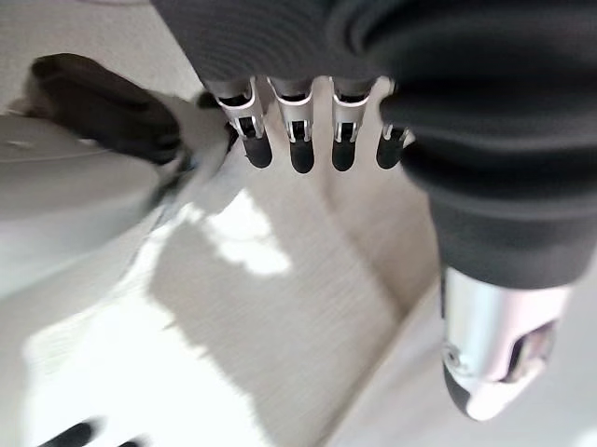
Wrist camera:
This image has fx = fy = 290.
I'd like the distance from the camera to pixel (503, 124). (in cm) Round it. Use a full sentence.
The camera is separated from pixel (503, 124) by 6 cm.
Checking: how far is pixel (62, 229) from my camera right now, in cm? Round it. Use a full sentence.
The camera sees pixel (62, 229) at a depth of 19 cm.
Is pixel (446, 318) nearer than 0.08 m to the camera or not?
No
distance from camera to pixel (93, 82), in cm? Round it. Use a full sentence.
Seen from the camera, pixel (93, 82) lies at a depth of 21 cm.
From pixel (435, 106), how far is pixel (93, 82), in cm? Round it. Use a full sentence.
In the real scene, pixel (435, 106) and pixel (93, 82) are separated by 24 cm, point to point.
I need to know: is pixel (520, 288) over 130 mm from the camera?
No
